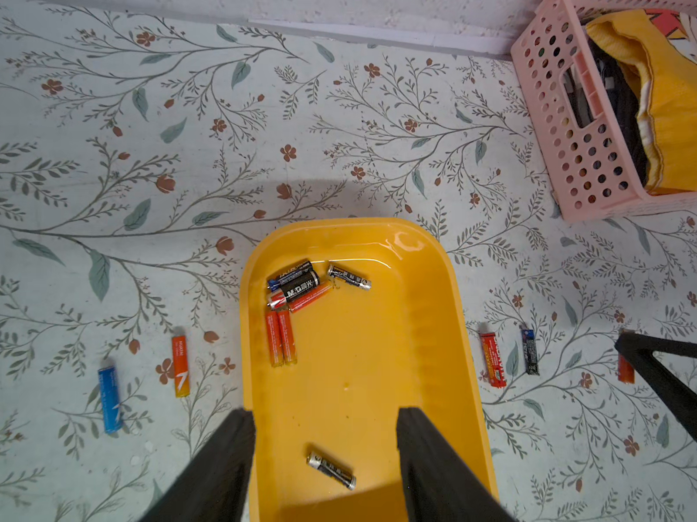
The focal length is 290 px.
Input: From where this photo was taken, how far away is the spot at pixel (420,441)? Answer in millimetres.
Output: 77 millimetres
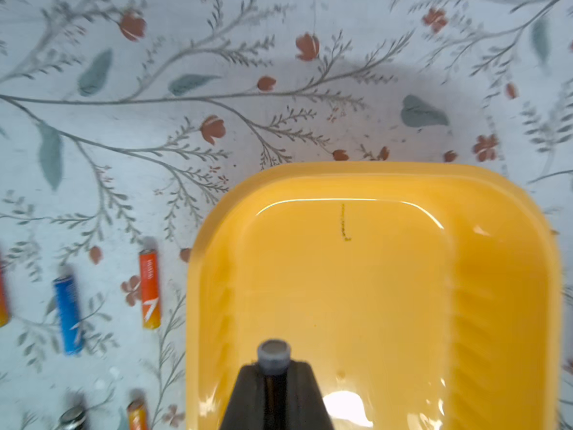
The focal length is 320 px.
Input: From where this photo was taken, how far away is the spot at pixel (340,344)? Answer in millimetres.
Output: 199 millimetres
